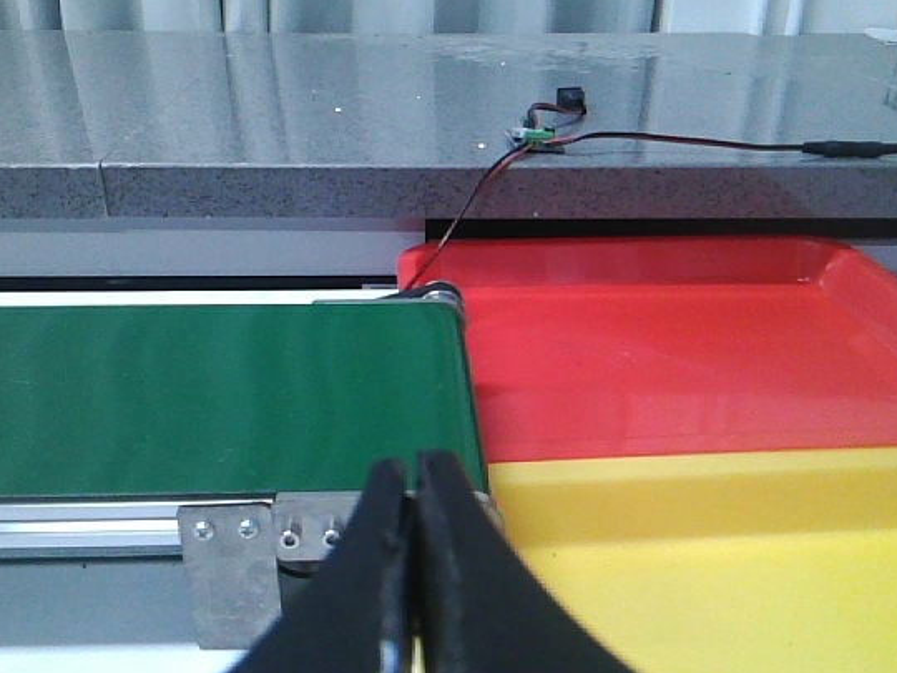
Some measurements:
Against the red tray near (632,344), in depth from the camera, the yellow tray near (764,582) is closer.
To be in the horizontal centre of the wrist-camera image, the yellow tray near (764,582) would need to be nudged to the left.
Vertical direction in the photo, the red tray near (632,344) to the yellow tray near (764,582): down.
